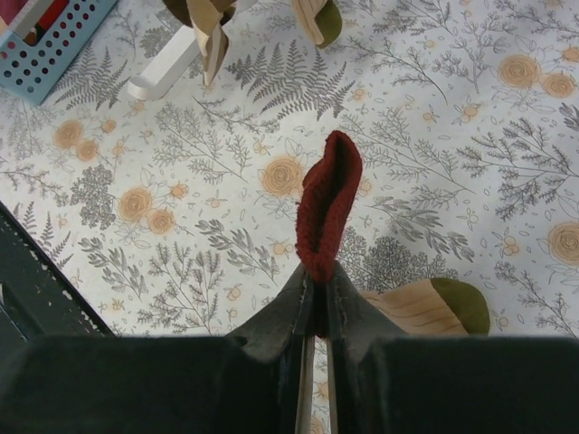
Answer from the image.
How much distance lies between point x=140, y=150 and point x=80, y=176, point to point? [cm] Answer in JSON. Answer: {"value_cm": 8}
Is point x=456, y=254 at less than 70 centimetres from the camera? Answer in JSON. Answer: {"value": true}
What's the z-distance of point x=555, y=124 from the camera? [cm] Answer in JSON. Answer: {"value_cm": 35}
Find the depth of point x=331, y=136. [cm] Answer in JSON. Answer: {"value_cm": 15}
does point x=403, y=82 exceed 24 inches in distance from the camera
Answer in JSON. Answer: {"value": false}
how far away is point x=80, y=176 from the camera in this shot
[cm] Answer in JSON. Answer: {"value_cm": 49}
